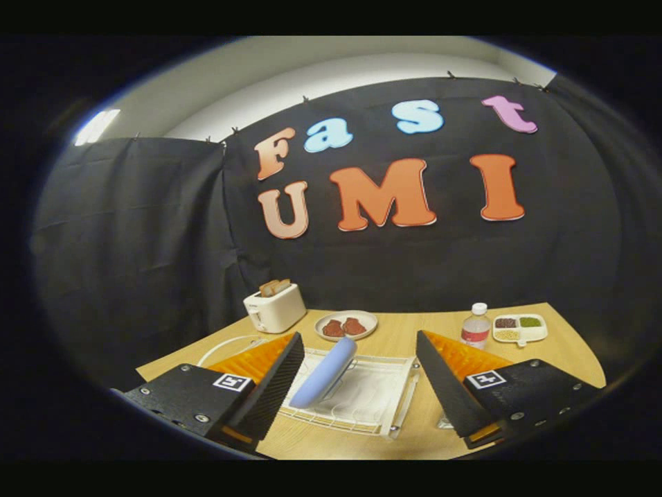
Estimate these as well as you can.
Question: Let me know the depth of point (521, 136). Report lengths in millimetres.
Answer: 464

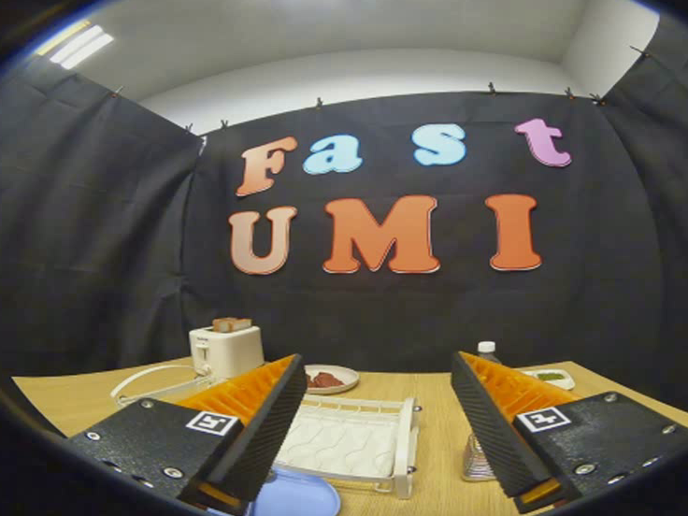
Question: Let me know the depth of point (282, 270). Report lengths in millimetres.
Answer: 983

